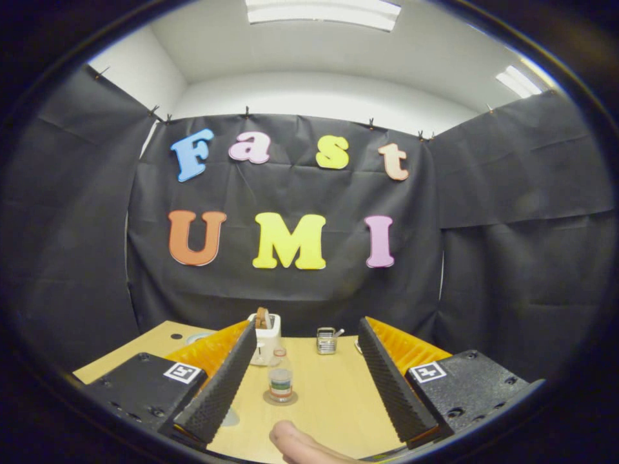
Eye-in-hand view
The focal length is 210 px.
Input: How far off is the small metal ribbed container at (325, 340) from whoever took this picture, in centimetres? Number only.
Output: 67.1
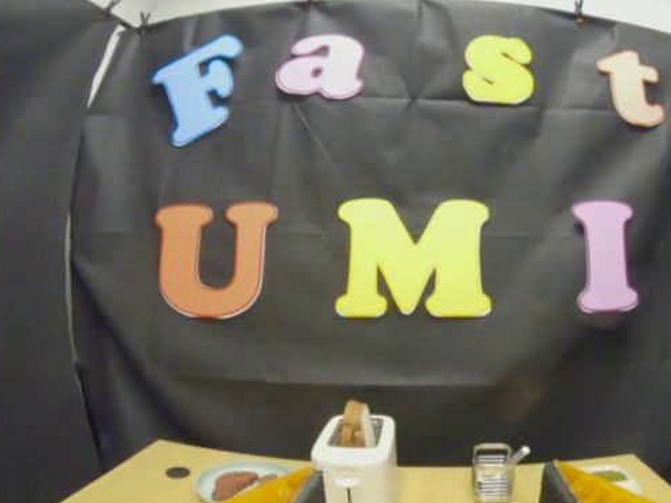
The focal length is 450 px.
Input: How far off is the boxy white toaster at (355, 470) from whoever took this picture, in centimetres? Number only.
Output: 56.7
